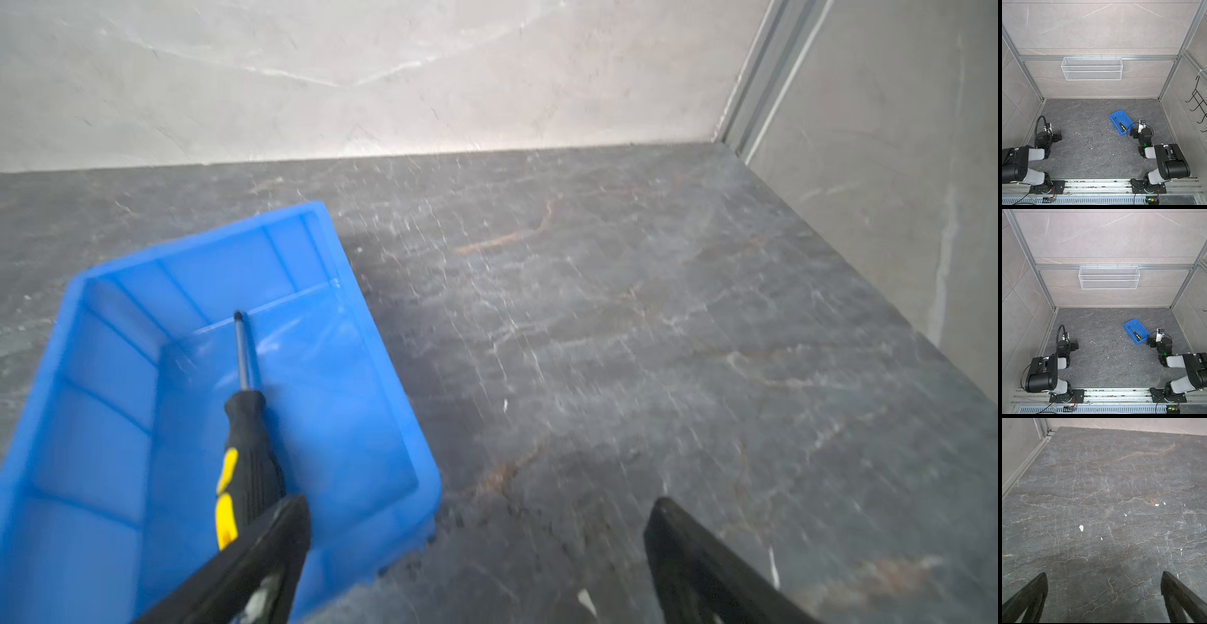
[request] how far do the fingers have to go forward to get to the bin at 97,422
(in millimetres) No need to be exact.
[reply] 58 millimeters
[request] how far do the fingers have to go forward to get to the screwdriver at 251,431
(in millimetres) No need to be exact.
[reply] 64 millimeters
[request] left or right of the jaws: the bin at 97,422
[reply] Left
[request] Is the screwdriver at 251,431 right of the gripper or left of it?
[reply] Left
